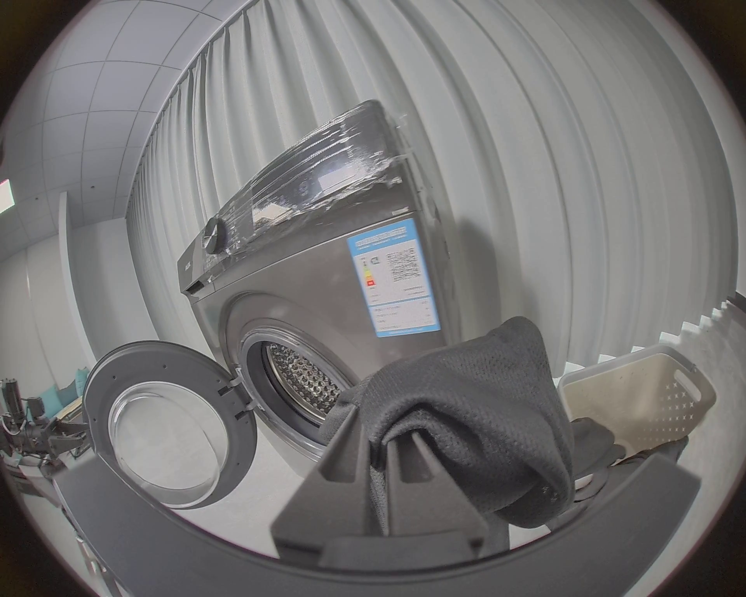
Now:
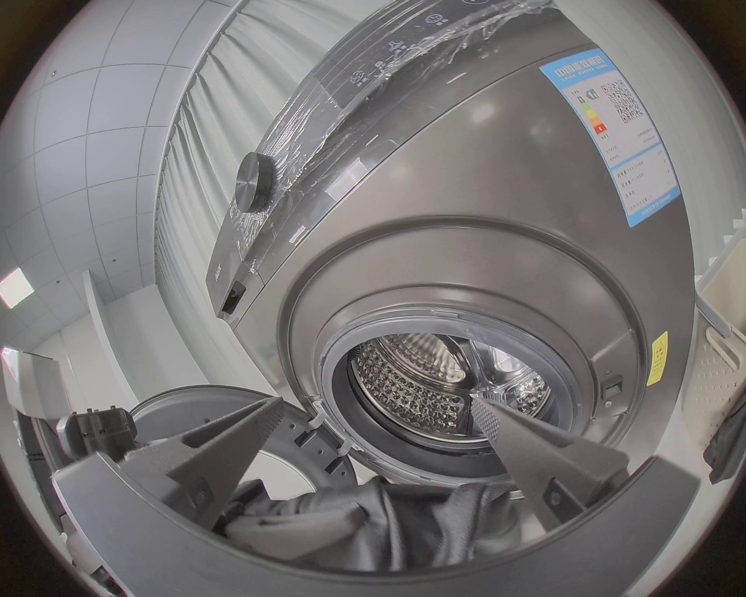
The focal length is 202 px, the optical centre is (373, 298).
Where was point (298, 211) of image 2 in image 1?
[235, 265]
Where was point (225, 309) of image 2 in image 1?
[188, 290]
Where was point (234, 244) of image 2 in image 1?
[201, 259]
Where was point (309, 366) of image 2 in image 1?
[236, 344]
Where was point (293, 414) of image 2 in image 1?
[220, 372]
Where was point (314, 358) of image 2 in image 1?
[238, 341]
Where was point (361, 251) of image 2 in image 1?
[262, 297]
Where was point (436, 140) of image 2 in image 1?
[290, 265]
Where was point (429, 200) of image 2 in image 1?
[286, 290]
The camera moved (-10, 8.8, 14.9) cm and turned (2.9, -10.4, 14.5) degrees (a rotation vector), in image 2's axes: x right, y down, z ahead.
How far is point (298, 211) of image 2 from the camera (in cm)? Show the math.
Match in image 1: (235, 265)
Lens distortion: too large to triangulate
Depth by eye ~ 16.0 cm
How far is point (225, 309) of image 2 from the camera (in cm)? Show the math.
Match in image 1: (188, 290)
Lens distortion: too large to triangulate
Depth by eye ~ 31.2 cm
